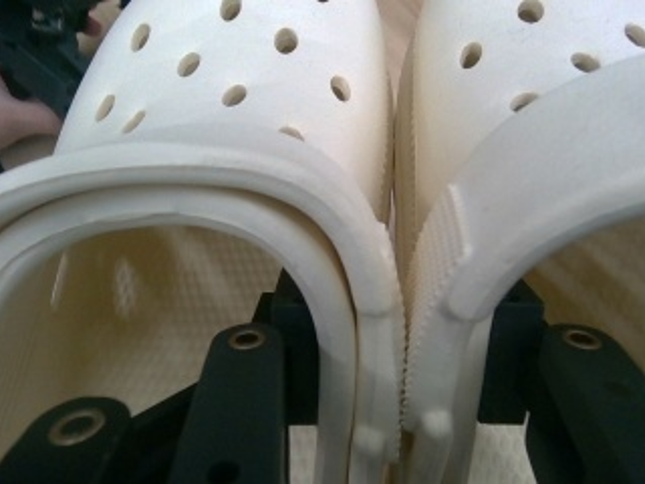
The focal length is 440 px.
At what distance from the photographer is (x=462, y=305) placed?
0.220ft

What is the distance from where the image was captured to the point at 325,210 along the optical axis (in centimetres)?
7.0

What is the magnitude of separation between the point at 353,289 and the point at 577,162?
0.039 meters

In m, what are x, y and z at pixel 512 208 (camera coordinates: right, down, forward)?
(0.028, -0.005, 0.064)

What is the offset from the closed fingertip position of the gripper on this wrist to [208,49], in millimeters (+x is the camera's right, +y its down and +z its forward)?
(-46, -58, 7)

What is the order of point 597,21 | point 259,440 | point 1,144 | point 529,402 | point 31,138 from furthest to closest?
point 31,138 → point 1,144 → point 597,21 → point 529,402 → point 259,440

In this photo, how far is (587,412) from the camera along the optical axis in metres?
0.056

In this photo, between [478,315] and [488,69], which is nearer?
[478,315]

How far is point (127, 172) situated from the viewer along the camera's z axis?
6.9cm

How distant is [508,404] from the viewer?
80mm

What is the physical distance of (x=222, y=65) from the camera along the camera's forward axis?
0.370 ft

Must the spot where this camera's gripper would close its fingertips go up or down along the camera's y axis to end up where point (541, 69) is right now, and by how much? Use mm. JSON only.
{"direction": "up", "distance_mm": 44}

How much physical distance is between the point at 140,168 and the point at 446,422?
0.066 metres

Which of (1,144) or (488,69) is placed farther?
(1,144)

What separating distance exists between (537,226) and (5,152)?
400 mm

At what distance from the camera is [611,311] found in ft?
0.515

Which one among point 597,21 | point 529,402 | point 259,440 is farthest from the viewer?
point 597,21

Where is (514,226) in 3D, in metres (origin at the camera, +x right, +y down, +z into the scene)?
(0.028, -0.002, 0.062)

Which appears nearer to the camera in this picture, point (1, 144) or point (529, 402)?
point (529, 402)

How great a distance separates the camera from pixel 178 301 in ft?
0.587

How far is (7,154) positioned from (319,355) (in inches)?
14.48

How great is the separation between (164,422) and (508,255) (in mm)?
57

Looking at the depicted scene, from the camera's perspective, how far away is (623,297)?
0.514 feet

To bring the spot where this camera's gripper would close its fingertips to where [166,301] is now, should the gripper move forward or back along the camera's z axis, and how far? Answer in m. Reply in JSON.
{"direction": "forward", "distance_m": 0.067}

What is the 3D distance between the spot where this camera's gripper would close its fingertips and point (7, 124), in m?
0.296

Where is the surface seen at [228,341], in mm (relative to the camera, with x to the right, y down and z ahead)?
(-16, 17, 76)

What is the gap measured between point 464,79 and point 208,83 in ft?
0.206
